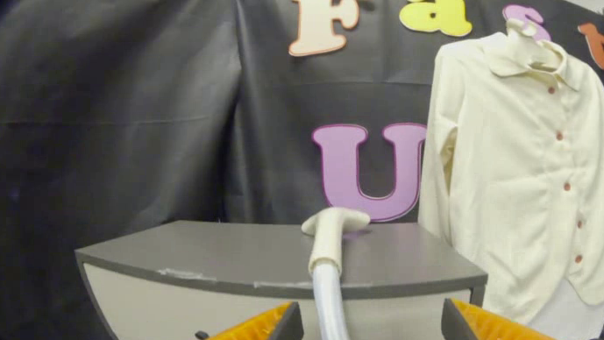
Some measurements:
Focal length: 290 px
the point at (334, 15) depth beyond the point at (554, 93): 376 mm
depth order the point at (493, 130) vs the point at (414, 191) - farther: the point at (414, 191)
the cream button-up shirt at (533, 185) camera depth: 327 mm
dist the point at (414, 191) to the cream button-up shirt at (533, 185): 367 mm
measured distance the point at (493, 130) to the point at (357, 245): 278 mm
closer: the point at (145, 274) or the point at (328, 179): the point at (145, 274)
